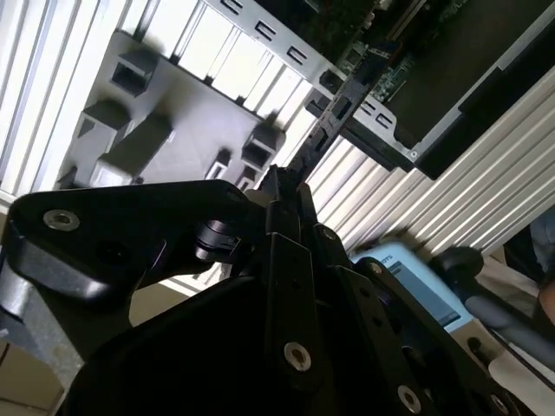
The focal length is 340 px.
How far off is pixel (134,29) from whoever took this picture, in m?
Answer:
0.338 metres
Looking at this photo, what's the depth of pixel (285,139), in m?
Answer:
0.399 metres
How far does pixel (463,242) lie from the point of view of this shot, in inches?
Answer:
19.1 inches
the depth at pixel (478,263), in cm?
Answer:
49.5 centimetres
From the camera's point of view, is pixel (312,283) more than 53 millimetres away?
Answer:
Yep
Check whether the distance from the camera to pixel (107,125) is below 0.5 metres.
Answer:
Yep
